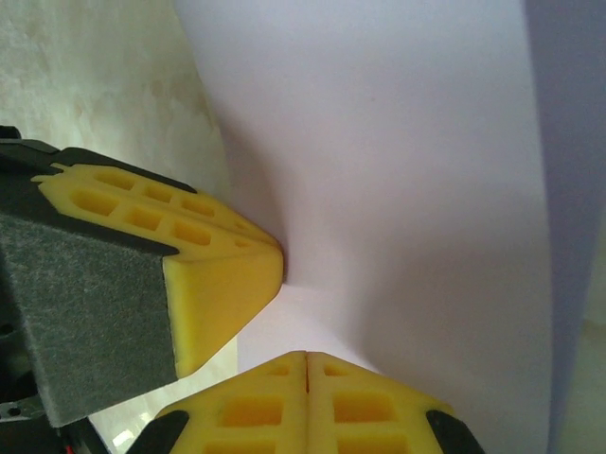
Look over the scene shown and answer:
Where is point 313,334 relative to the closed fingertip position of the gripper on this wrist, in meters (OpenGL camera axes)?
(0.003, 0.004, -0.018)

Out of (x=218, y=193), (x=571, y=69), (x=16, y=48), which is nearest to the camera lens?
(x=571, y=69)

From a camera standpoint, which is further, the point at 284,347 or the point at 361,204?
the point at 284,347

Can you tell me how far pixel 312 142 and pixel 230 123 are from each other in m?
0.04

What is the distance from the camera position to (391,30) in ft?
0.26

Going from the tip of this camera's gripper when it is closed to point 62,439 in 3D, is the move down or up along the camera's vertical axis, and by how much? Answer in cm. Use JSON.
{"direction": "down", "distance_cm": 16.1}

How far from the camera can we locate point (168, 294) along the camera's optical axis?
0.268ft

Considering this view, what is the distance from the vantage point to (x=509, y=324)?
0.07 m

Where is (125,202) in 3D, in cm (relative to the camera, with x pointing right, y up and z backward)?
(-4.4, 0.7, -9.2)

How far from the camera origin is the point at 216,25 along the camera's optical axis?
117 millimetres

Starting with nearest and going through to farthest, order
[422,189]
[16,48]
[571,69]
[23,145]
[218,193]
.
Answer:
1. [571,69]
2. [422,189]
3. [23,145]
4. [218,193]
5. [16,48]

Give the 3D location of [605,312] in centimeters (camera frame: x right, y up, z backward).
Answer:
(5.1, -1.4, -6.2)

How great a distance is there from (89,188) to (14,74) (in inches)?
11.65

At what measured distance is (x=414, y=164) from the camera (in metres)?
0.08

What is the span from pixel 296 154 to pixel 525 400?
0.255 feet

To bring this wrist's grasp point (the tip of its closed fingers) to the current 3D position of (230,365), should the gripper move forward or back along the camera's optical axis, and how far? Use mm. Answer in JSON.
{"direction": "forward", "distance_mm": 54}

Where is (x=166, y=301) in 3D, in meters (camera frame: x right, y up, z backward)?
(-0.030, -0.016, -0.082)

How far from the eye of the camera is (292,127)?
0.10 metres

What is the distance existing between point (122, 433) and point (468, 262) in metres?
0.28

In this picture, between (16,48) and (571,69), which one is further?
(16,48)

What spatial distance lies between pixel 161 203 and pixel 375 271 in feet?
0.20

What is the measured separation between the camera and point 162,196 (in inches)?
4.42

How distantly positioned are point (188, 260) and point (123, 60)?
0.424 feet

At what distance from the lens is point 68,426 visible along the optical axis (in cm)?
33.9

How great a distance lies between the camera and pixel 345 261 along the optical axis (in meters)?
0.10

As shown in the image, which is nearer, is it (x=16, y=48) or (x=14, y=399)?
(x=14, y=399)

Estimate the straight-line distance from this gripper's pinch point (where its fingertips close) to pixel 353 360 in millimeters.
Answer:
16
